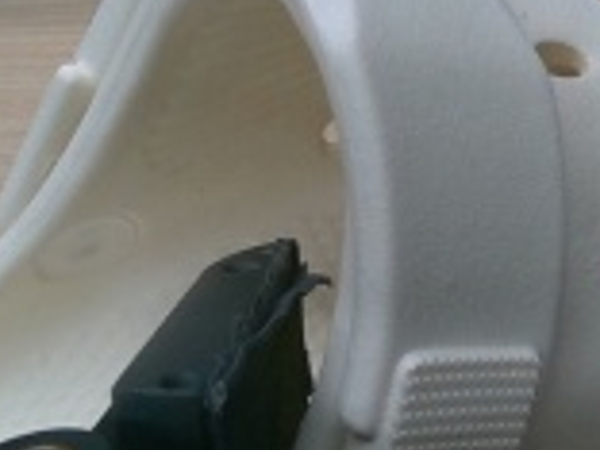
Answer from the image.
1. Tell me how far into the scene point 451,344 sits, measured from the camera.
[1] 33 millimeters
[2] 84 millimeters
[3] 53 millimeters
[2]
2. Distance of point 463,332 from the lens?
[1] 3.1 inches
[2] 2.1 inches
[1]
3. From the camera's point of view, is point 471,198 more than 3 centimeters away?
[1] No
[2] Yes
[2]
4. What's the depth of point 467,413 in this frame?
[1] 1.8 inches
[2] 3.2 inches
[2]
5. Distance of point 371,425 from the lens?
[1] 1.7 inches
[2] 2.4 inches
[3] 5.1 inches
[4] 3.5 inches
[4]
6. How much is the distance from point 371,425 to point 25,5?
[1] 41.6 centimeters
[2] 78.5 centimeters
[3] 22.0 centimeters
[3]
